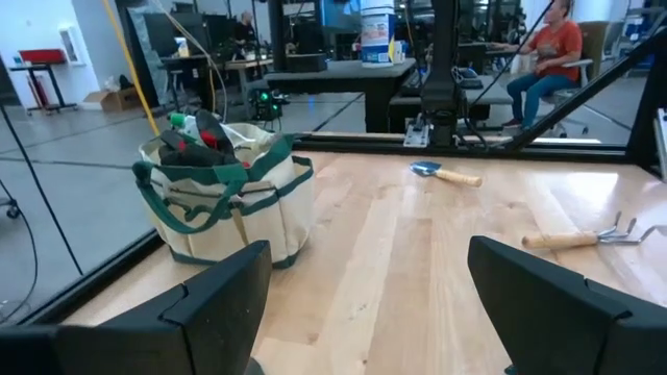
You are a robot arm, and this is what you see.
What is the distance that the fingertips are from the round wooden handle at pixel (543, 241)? Around 14.7in to the round wooden handle at pixel (543, 241).
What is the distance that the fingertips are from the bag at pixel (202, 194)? Around 9.5in to the bag at pixel (202, 194).
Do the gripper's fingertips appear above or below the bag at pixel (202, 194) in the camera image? In the camera image, the gripper's fingertips are below the bag at pixel (202, 194).
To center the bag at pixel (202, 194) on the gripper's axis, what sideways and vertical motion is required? The in-plane displacement from the gripper axis to the bag at pixel (202, 194) amounts to 5.3in left and 2.1in down.
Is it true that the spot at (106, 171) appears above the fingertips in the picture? Yes.
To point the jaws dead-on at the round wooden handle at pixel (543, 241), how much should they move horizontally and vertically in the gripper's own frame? The sideways and vertical offset from the gripper's axis to the round wooden handle at pixel (543, 241) is 9.2in right and 5.3in down.
